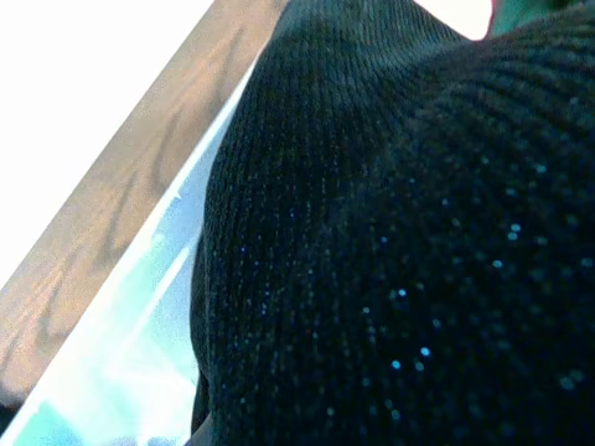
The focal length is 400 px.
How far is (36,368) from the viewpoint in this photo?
0.419 metres

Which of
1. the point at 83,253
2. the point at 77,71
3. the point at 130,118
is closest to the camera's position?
the point at 77,71

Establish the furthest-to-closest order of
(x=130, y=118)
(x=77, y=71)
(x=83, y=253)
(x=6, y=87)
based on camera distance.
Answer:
(x=130, y=118)
(x=83, y=253)
(x=77, y=71)
(x=6, y=87)

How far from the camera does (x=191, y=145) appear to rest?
1.413 feet

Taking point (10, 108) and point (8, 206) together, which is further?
point (8, 206)

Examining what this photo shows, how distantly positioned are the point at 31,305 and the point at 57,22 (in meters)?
0.298

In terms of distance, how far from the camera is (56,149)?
1.427 ft

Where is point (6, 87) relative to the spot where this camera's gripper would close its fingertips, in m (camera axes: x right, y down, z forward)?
(-0.267, -0.159, 0.270)

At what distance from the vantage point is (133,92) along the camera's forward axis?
470 mm

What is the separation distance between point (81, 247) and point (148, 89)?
0.198 meters

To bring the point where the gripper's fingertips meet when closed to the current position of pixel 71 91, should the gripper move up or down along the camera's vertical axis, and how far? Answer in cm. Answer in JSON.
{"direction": "up", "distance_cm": 17.1}

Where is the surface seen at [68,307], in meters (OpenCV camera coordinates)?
(-0.245, 0.091, 0.426)

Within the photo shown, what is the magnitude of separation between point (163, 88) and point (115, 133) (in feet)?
0.253

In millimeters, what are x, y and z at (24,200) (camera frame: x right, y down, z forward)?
(-301, -25, 437)

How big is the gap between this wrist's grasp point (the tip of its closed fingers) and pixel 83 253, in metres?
0.415

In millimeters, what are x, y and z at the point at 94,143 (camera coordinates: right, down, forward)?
(-238, -94, 468)

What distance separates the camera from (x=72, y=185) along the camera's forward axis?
0.474 metres

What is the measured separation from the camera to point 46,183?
447mm

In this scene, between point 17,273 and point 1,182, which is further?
point 17,273

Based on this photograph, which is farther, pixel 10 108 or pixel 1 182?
pixel 1 182

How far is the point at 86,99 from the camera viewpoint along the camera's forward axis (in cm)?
43.0

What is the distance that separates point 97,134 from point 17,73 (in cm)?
10.6

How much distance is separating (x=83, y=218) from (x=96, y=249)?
4.4 centimetres

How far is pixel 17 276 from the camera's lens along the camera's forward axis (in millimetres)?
460

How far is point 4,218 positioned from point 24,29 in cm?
20.0

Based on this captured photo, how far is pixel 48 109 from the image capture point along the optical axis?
1.333 ft
